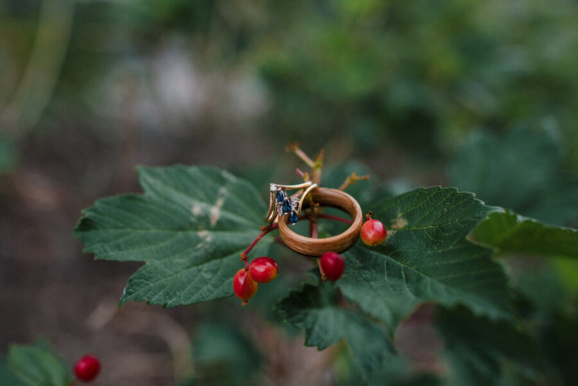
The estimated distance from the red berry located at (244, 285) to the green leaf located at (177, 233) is 1.3 in.
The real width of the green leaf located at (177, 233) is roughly 2.2 in.
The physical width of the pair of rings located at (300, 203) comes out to 1.0 in.
